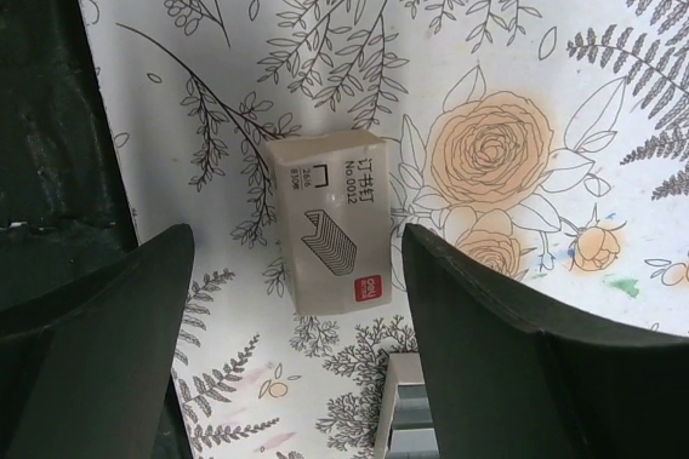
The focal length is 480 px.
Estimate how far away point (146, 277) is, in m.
0.104
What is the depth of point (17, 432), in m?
0.062
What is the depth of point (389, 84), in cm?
13.8
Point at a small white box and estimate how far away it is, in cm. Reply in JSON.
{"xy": [329, 177], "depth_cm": 13.2}
